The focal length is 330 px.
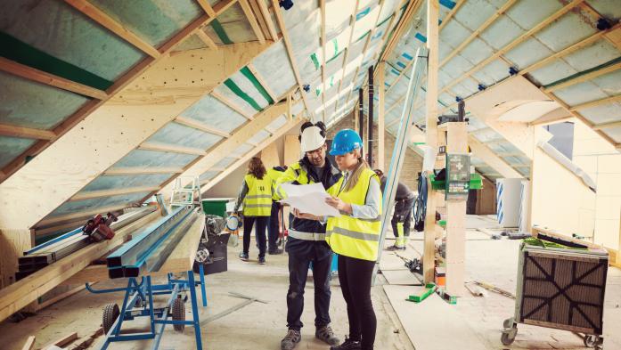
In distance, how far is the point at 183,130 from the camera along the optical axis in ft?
11.4

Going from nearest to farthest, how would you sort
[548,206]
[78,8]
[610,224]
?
[78,8], [610,224], [548,206]

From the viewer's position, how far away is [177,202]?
5.22 m

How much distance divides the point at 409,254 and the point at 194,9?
15.3 feet

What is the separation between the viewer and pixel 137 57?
1904mm

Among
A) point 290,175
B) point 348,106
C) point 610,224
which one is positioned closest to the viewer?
point 290,175

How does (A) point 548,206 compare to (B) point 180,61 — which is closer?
(B) point 180,61

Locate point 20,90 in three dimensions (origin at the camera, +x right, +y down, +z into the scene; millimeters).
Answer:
(-1324, -386, 1502)

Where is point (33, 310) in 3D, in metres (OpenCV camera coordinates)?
(-2.59, 1.27, 3.08)

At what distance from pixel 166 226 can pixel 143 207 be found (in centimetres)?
156

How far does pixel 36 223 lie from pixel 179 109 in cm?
154

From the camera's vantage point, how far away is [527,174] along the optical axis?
7973 millimetres

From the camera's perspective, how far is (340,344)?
8.32 feet

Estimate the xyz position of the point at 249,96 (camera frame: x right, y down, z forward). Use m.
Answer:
(-0.72, -0.93, 3.91)

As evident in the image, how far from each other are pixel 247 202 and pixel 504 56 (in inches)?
166

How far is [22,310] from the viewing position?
10.1 ft

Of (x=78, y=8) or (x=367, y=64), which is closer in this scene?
(x=78, y=8)

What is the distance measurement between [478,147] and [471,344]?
6.66 m

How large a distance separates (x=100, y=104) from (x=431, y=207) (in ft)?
10.6

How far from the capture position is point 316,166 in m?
2.51

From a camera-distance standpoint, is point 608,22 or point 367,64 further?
point 367,64

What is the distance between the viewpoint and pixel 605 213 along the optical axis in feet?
17.2

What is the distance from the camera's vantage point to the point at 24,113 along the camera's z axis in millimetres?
1629
